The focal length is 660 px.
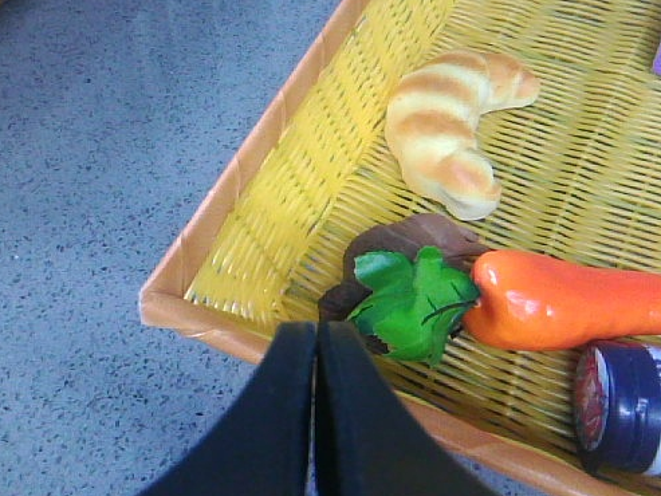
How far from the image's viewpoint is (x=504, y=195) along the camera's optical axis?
35.3 cm

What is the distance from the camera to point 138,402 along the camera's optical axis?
0.296m

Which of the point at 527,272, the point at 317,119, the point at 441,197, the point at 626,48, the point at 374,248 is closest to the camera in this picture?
the point at 527,272

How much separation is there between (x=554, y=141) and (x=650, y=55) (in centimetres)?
10.0

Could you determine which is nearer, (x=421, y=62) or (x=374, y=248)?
(x=374, y=248)

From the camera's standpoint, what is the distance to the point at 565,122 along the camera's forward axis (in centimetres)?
38.2

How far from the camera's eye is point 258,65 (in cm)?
40.9

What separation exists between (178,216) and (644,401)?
230 millimetres

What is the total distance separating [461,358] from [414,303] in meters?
0.066

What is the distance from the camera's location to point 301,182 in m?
0.310

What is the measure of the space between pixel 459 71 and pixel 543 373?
158mm

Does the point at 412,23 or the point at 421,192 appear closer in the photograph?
the point at 421,192

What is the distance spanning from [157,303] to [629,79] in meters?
0.318

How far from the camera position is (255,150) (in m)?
0.277

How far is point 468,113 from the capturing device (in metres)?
0.341

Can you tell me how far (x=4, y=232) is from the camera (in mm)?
340

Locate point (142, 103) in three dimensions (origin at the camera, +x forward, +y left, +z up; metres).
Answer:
(0.389, 0.112, 0.086)

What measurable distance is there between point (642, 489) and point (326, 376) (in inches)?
8.73

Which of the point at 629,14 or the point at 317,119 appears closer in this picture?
the point at 317,119

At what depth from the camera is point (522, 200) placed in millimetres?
351

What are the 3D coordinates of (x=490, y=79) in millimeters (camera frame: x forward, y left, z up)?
(362, -88, 93)

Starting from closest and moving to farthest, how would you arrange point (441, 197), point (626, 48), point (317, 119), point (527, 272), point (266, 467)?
point (266, 467) < point (527, 272) < point (317, 119) < point (441, 197) < point (626, 48)

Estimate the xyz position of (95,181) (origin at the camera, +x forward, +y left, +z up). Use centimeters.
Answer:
(35.9, 12.9, 3.6)
